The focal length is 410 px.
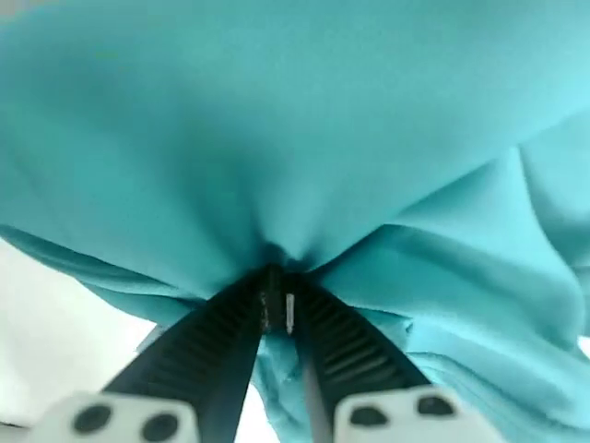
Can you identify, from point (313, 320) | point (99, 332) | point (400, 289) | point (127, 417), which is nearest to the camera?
point (127, 417)

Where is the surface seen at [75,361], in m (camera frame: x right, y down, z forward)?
(-0.101, 0.062, 0.185)

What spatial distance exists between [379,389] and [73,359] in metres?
0.16

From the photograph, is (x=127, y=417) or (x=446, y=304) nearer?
(x=127, y=417)

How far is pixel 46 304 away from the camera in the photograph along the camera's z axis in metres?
0.17

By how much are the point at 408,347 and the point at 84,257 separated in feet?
0.40

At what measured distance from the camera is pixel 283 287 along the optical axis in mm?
126

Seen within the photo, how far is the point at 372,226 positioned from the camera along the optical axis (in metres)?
0.14

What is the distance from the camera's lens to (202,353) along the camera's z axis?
0.09 meters

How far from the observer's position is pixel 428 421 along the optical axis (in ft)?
0.23

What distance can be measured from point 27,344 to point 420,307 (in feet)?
0.55

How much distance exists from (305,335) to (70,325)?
122 mm

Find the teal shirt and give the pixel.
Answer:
(304, 139)

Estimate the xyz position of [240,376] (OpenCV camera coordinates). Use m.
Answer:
(-0.015, 0.037, 0.101)

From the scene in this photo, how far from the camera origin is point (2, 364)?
0.19m

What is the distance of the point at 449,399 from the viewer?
0.250 feet

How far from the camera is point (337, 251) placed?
141 millimetres

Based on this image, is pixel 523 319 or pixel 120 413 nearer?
pixel 120 413
